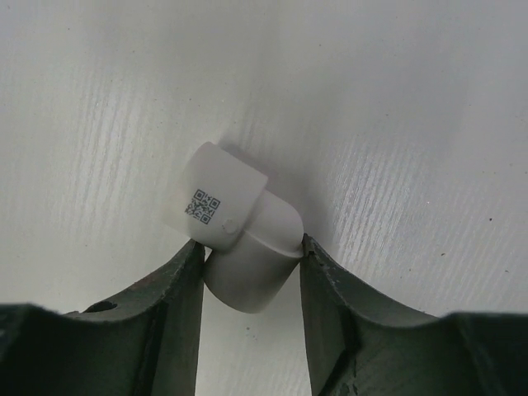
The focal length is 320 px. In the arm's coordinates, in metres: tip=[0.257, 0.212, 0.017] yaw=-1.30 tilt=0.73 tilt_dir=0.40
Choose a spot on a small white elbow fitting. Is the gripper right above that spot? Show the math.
Small white elbow fitting: at (223, 206)
Spot straight below the gripper: (255, 244)
Gap right in the image ~ -0.007 m
Gap up in the image ~ 0.024 m
Image right, in the arm's axes = (cos(yaw), sin(yaw)) = (cos(-1.30), sin(-1.30)) = (0.267, -0.964)
Image up, in the arm's axes = (-sin(yaw), cos(yaw)) = (0.964, 0.267)
Move = gap right * image right + gap up * image up = -0.007 * (0.267, -0.964) + 0.024 * (0.964, 0.267) = (0.021, 0.013) m
Target = tip + move = (0.257, 0.212) + (0.021, 0.013) = (0.278, 0.225) m
Length of the move = sqrt(0.021**2 + 0.013**2) = 0.025 m
Lined up (within 0.02 m)? 0.025 >= 0.02, so no
